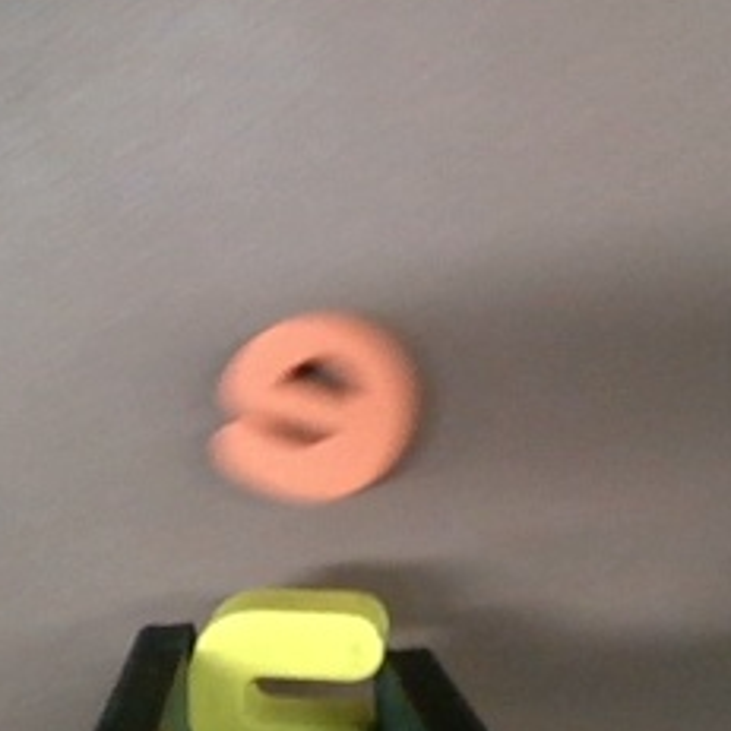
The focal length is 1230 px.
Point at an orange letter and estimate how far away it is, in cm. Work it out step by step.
Position in the image: (311, 400)
Endpoints: (303, 501), (334, 310)
Size in the image = √((334 − 303)² + (501 − 310)²) = 193 px
Physical size ≈ 2.7 cm
Distance from the camera = focal length × physical size / size in the image = 1230 × 2.7 / 193 = 17.2 cm
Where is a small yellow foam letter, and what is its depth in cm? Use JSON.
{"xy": [286, 691], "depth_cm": 15.4}
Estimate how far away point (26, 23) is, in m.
0.180
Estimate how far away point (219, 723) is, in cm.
15.0
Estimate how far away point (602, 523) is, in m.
0.177
